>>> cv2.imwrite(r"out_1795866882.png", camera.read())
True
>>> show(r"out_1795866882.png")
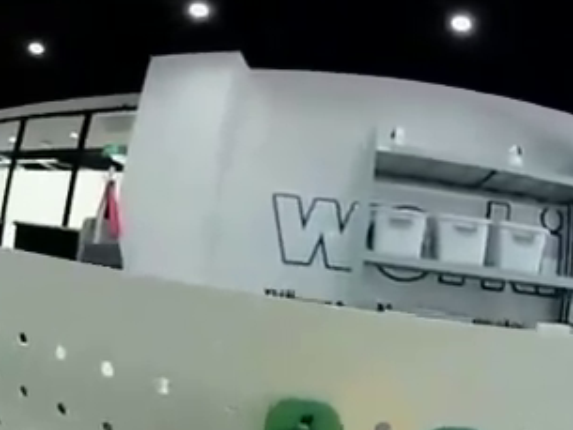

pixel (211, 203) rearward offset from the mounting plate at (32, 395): 2.34 metres
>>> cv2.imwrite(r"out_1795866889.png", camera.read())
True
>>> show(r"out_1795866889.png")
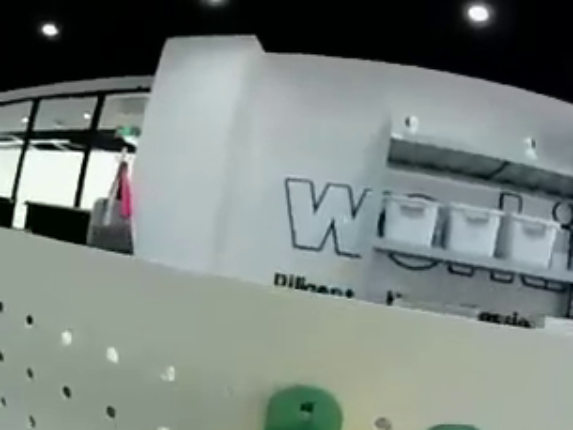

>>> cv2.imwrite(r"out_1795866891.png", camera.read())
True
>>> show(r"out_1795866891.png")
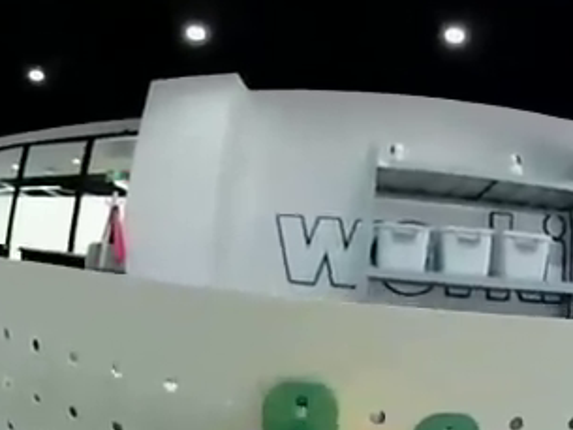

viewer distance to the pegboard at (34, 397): 0.15 metres
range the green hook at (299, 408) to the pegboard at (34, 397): 0.13 metres
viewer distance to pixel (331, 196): 2.64 metres
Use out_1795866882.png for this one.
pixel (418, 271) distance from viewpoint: 2.43 metres
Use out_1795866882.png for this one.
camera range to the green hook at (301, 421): 0.12 metres
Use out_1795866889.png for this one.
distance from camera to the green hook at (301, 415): 0.12 metres
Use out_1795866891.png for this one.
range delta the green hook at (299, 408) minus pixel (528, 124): -2.40 metres
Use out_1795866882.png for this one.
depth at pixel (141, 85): 3.48 metres
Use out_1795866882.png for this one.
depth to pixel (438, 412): 0.11 metres
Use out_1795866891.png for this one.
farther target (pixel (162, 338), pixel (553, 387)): pixel (162, 338)
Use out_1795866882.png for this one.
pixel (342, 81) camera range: 2.76 metres
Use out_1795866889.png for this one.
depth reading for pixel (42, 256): 0.15 metres
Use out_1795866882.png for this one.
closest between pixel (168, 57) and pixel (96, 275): pixel (96, 275)
